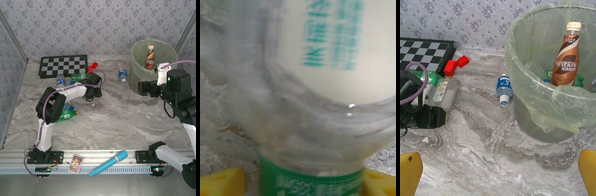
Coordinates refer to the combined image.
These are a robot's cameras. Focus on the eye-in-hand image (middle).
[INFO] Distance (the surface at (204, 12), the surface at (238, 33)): 1.7 cm
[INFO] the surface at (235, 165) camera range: 9.2 cm
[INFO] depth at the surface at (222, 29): 8.7 cm
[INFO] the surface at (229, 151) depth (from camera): 9.1 cm
